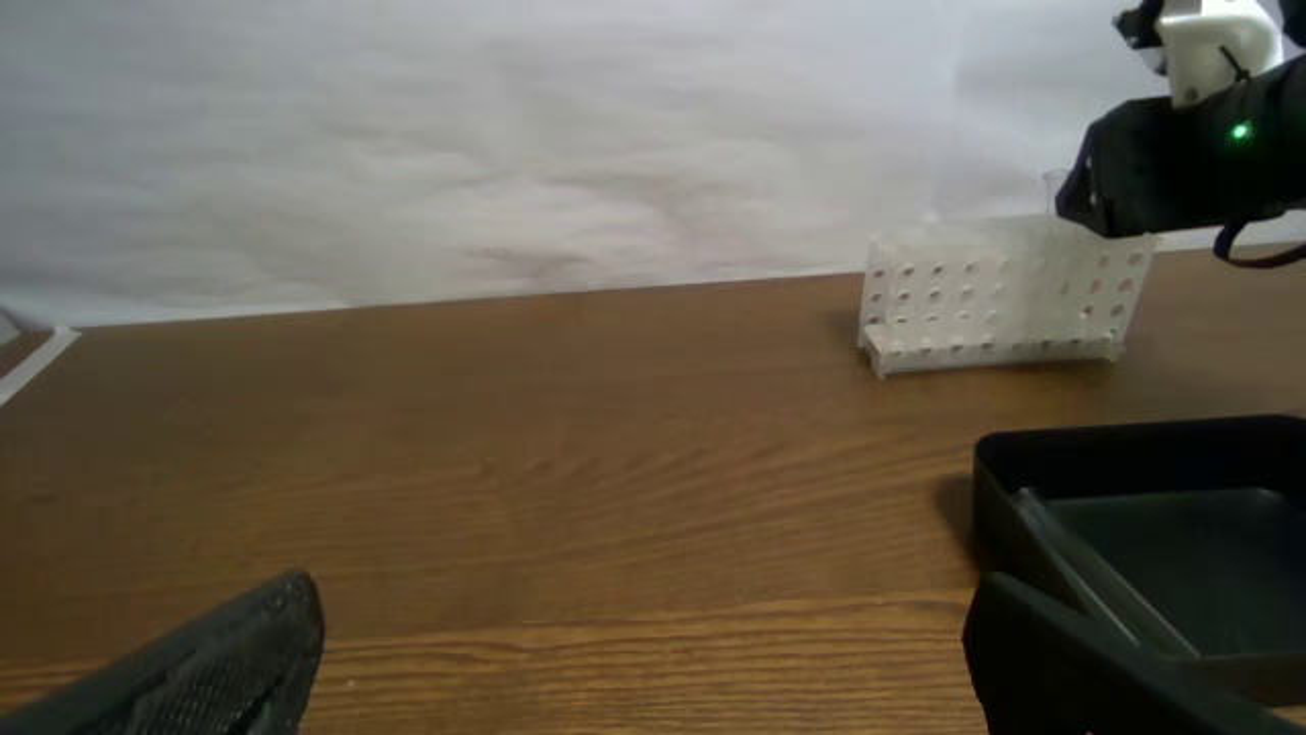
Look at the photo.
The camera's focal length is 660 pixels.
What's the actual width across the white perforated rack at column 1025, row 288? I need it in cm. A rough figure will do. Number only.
10

